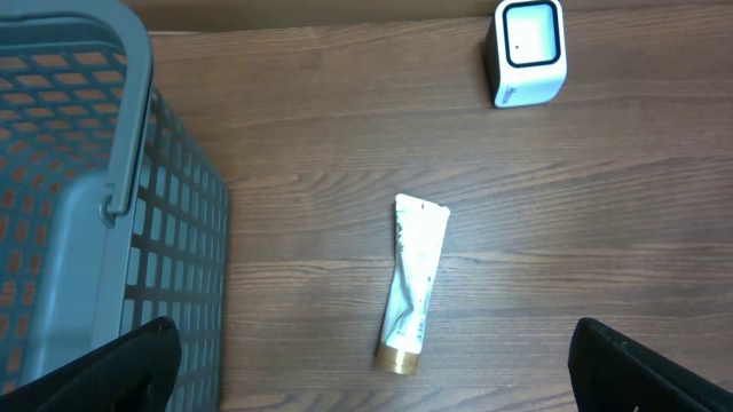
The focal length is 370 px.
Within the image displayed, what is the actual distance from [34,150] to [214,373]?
0.333m

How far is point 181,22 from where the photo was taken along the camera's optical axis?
0.590m

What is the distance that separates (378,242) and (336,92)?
0.237 m

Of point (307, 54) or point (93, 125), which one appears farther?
point (307, 54)

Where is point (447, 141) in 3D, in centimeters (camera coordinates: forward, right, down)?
(53.1, 11.2, -9.4)

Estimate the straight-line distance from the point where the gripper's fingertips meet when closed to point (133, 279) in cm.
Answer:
23.0

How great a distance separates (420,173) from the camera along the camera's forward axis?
520mm

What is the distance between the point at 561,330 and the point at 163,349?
18.99 inches

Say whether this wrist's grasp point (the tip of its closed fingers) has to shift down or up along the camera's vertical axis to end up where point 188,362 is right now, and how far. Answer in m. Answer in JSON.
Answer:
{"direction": "down", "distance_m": 0.113}

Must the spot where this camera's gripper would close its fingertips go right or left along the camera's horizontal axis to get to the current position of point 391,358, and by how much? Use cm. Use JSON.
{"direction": "right", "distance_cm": 2.6}

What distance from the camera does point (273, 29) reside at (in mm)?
596

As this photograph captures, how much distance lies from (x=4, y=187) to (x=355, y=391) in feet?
1.528

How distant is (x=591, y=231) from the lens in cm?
48.8

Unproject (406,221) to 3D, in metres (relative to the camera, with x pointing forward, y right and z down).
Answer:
(0.466, 0.047, 0.018)

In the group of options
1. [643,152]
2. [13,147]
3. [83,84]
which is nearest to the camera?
[83,84]

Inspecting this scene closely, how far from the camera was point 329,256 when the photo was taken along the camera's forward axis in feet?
1.622

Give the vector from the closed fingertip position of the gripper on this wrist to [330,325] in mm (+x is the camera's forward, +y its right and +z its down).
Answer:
(376, -47, 116)

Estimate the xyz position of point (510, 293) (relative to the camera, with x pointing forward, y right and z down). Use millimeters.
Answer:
(471, 180, 110)

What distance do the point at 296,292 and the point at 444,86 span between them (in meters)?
0.365

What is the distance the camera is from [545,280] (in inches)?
18.65

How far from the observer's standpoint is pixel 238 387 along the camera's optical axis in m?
0.457

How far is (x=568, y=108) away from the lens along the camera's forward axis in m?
0.536

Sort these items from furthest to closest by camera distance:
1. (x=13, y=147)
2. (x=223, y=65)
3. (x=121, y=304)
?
(x=223, y=65), (x=13, y=147), (x=121, y=304)

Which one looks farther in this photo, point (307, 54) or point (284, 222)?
point (307, 54)

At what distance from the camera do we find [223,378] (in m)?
0.461

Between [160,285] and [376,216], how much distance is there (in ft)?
0.912

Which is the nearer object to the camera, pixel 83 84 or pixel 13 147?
pixel 83 84
